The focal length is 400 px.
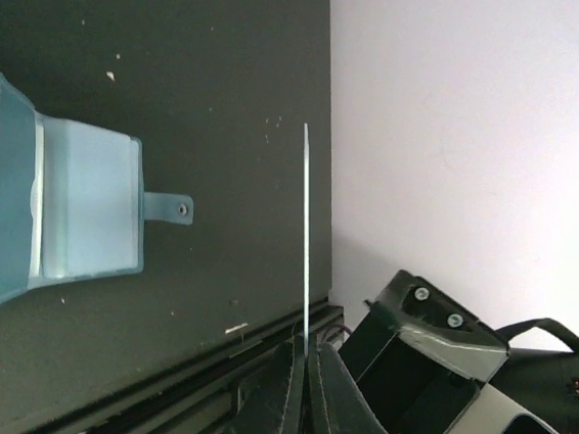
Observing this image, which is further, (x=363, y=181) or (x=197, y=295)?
(x=363, y=181)

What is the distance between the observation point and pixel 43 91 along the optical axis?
24.8 cm

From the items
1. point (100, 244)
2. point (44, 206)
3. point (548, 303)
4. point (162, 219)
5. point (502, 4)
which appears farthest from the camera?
point (502, 4)

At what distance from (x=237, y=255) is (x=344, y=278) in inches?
15.62

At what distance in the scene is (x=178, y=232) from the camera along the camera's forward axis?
0.359 meters

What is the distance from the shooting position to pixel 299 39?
2.016ft

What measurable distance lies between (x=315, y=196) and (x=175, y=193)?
341 mm

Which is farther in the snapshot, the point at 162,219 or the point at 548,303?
the point at 548,303

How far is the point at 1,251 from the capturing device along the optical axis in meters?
0.206

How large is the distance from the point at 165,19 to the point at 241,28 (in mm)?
134

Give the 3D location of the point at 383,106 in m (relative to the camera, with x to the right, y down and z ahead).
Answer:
(0.182, -0.215, 0.779)

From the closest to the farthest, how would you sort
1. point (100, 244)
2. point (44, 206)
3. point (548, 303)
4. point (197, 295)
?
point (44, 206) → point (100, 244) → point (197, 295) → point (548, 303)

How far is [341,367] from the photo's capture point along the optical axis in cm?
7.5

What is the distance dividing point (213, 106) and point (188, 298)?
0.190 metres

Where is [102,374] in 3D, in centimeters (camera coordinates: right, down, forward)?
(-13.2, 11.1, 28.4)

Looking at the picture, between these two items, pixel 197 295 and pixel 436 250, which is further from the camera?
pixel 436 250

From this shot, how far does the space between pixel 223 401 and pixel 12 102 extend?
33.1 cm

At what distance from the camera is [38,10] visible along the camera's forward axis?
24.6 centimetres

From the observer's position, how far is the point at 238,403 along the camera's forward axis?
0.427 meters

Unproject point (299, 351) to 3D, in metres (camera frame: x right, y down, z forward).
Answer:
(0.002, 0.028, 0.083)

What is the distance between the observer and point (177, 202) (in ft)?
0.978

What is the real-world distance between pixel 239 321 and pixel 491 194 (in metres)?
0.500

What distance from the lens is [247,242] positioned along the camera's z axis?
465 millimetres
